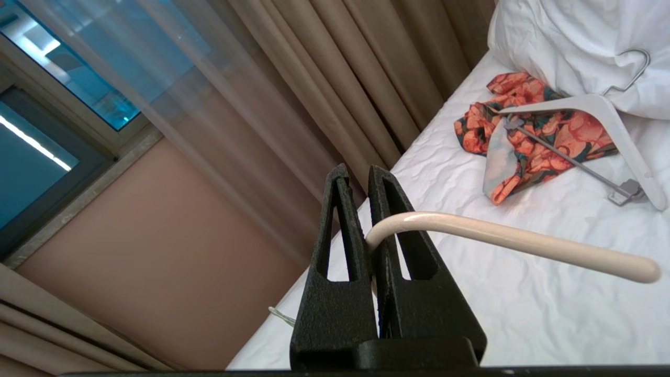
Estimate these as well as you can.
Q1. which one is more distant the orange floral garment at (x=524, y=130) or the spot at (x=108, y=290)
A1. the spot at (x=108, y=290)

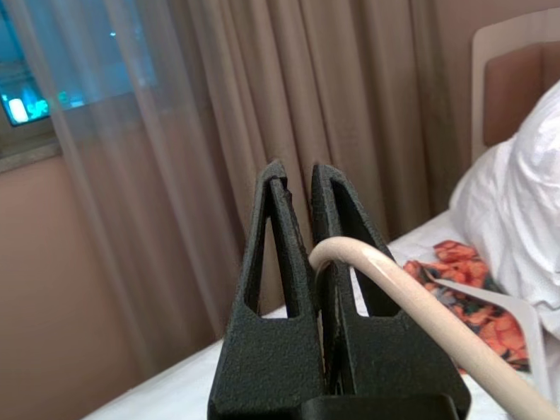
Q2. which one is more distant the spot at (x=351, y=92) or the spot at (x=27, y=26)
A2. the spot at (x=351, y=92)

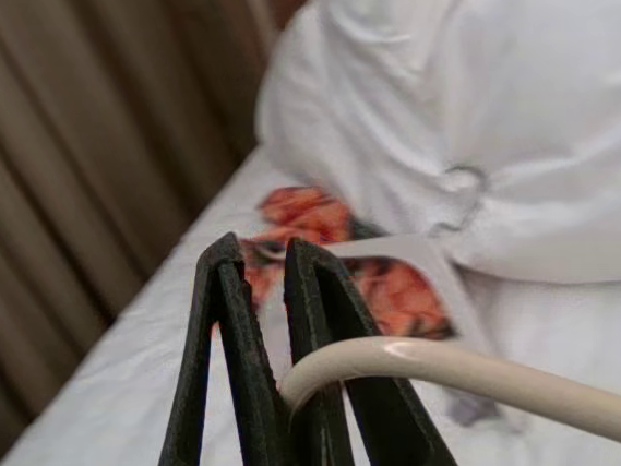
Q3. which one is more distant the spot at (x=255, y=211) or the spot at (x=602, y=324)
A3. the spot at (x=255, y=211)

